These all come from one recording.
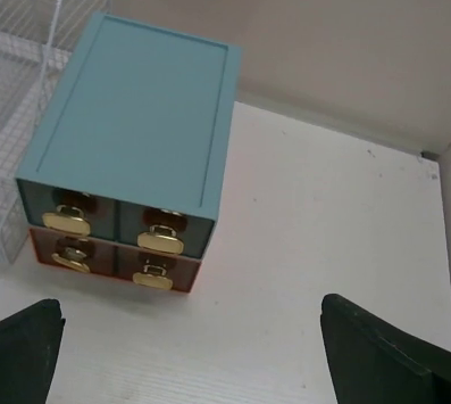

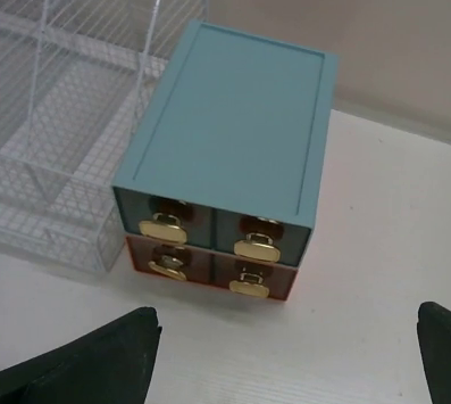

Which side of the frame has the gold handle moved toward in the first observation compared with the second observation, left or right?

left

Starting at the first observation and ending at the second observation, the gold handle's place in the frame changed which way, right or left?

right

